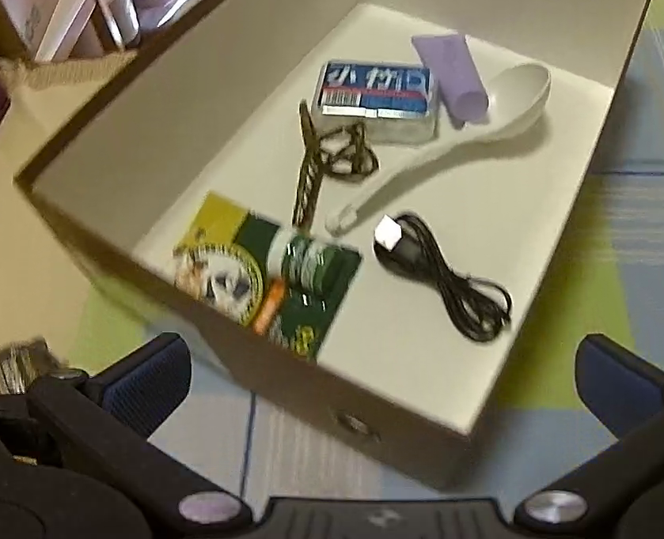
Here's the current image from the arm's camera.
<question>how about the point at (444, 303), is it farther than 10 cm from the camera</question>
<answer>Yes.</answer>
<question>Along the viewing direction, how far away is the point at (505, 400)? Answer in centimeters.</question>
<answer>Approx. 31.1 cm.</answer>
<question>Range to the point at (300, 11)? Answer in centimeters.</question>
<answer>Approx. 42.1 cm.</answer>
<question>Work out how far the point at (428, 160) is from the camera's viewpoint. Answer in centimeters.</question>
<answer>Approx. 39.6 cm.</answer>
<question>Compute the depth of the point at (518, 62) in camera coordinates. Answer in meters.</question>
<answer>Approx. 0.442 m.</answer>
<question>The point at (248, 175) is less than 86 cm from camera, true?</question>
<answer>Yes.</answer>
